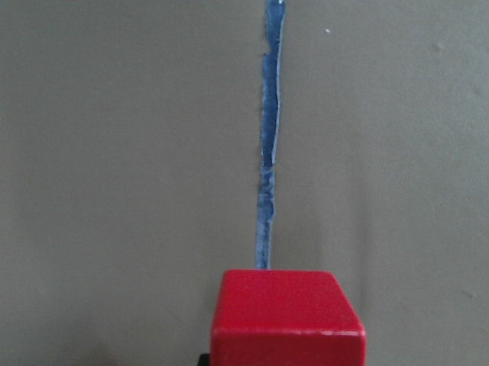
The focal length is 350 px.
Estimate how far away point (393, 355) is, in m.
0.19
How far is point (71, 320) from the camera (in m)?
0.18
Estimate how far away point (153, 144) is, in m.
0.18
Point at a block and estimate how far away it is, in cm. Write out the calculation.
Location: (279, 318)
Endpoints: (214, 317), (357, 317)
Size in the image = 357 - 214 = 143 px
True size ≈ 4.6 cm
Depth = focal length * true size / size in the image = 350 * 4.6 / 143 = 11.3 cm
